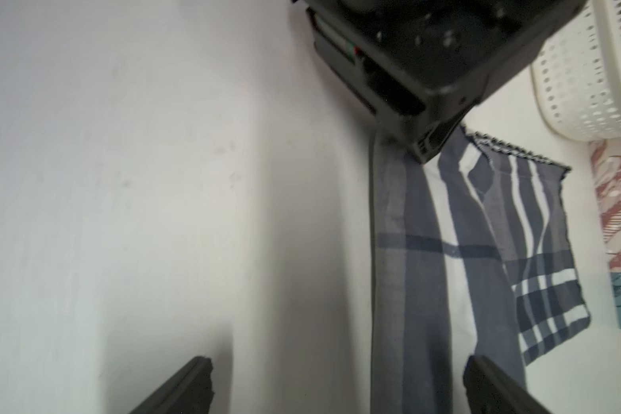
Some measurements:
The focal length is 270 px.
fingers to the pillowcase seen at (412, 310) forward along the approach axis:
4 centimeters.
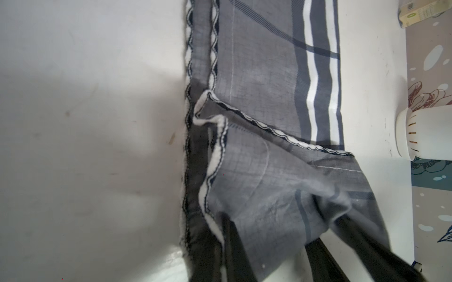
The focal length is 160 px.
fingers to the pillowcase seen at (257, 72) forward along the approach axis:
7 centimeters.
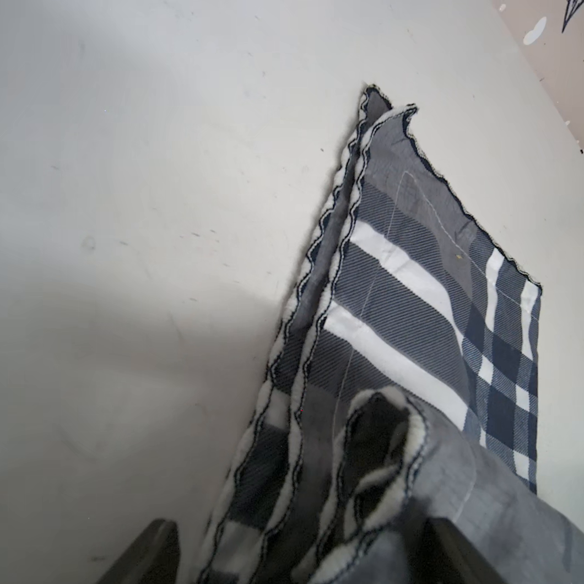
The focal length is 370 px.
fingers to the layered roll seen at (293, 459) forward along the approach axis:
3 centimeters.
